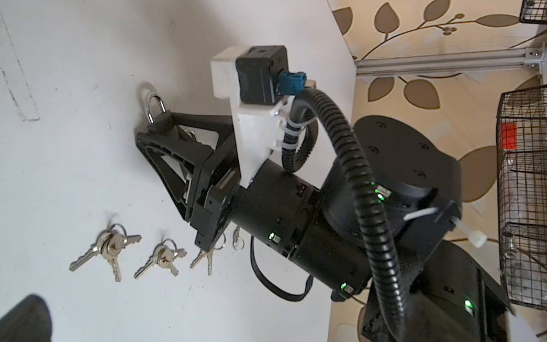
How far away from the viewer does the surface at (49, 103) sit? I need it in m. about 0.223 m
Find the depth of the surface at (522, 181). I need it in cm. about 76.5 cm
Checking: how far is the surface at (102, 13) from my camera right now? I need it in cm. about 25.0 cm
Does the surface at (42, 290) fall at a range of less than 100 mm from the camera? no
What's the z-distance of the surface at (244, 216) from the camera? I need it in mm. about 270 mm
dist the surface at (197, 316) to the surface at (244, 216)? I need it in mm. about 188 mm
